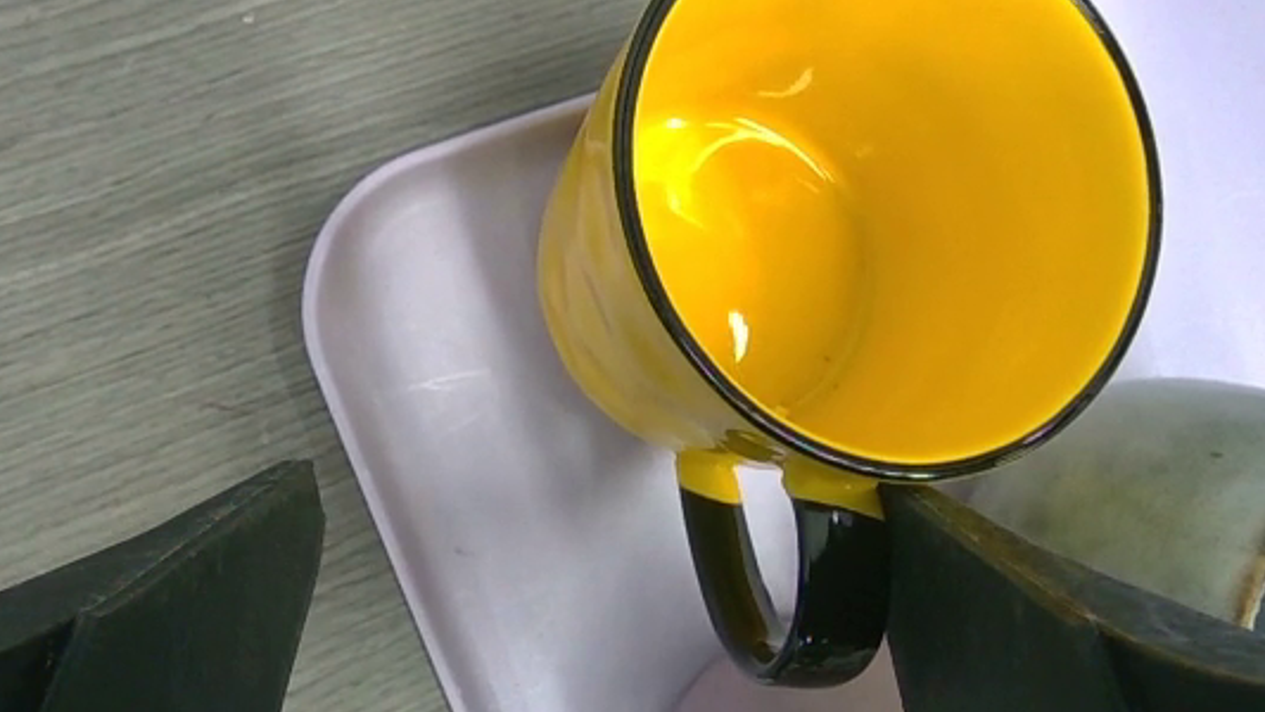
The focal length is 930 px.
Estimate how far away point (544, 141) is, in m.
0.205
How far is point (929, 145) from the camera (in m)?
0.166
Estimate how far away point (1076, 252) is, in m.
0.148
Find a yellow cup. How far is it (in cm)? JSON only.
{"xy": [850, 231], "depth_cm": 19.0}
